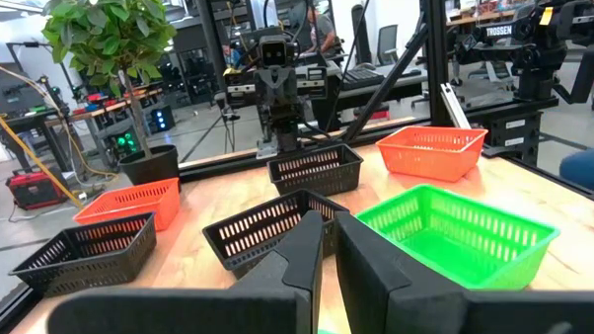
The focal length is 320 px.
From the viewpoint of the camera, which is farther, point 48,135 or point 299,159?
point 48,135

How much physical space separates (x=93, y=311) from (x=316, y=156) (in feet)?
1.943

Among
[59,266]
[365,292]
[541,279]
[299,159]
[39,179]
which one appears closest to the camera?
[365,292]

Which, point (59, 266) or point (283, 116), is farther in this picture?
point (283, 116)

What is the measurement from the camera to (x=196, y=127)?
5.078m

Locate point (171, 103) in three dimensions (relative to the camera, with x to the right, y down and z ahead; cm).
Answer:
(-193.4, -97.7, 491.7)

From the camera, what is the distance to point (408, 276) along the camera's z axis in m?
0.063

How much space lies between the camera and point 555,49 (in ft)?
2.389

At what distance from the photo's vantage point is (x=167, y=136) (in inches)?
194.80

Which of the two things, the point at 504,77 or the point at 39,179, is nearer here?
the point at 39,179

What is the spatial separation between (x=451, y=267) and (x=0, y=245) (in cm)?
373.7

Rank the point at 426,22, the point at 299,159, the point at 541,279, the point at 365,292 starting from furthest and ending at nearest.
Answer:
the point at 426,22
the point at 299,159
the point at 541,279
the point at 365,292

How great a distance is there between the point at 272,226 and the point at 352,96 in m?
0.802

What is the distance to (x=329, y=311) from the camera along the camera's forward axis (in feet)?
1.023

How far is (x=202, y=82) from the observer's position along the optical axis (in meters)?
4.782

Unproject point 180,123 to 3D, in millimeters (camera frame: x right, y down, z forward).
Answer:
(-1910, -716, 5222)

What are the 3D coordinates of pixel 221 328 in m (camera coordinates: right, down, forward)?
(-0.009, 0.018, 0.036)

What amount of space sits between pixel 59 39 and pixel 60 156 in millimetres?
4358

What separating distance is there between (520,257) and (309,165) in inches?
16.00

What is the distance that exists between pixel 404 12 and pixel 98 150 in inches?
172.10

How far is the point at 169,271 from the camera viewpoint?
0.433 m

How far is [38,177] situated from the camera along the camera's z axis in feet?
11.315

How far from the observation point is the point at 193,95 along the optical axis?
4820 mm
